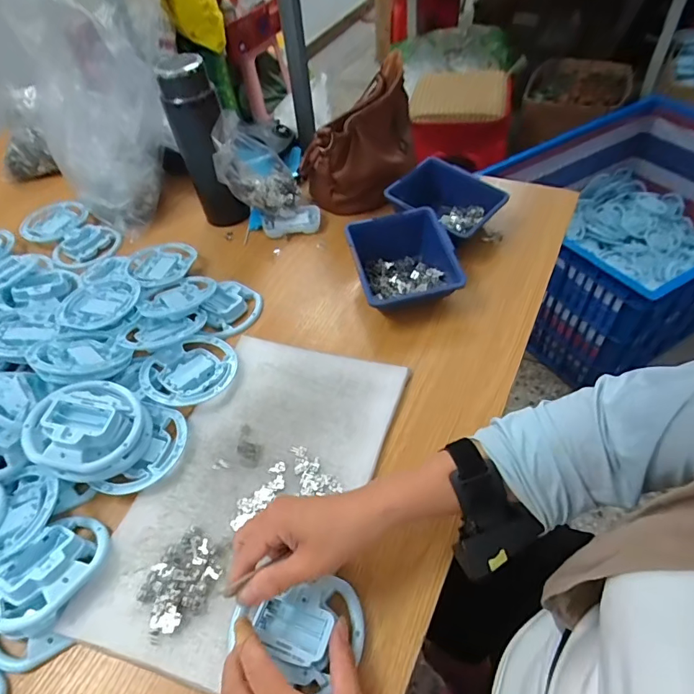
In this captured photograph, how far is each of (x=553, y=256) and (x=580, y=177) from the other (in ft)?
3.328

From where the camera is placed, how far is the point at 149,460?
467 mm

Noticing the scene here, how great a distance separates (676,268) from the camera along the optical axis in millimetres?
1280

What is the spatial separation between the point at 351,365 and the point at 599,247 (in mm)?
1200

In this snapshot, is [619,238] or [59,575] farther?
[619,238]

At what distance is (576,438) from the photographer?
1.089 ft

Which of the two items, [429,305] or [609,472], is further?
[429,305]

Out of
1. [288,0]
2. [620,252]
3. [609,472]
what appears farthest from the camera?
[620,252]

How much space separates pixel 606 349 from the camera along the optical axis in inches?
43.60

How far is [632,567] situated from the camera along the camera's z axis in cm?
24.4

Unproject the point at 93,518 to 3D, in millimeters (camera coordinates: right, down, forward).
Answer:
(-247, 168, 446)

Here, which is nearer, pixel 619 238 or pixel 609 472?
pixel 609 472

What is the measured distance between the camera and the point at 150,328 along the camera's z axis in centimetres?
58.5

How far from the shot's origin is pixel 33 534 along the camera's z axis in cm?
40.5

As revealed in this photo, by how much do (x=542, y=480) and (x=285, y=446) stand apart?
0.246m

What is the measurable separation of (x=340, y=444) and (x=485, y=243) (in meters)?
0.366

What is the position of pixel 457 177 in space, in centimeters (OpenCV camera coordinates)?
(15.9, -24.2, 67.2)

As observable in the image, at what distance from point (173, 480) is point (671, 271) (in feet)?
4.556

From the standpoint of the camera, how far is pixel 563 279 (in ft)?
3.727

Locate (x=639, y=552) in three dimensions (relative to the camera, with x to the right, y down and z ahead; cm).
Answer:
(15.7, 11.0, 24.3)

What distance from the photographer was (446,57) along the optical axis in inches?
68.48

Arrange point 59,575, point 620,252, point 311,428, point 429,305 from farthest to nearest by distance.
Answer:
point 620,252, point 429,305, point 311,428, point 59,575

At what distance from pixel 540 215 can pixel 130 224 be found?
0.624 m
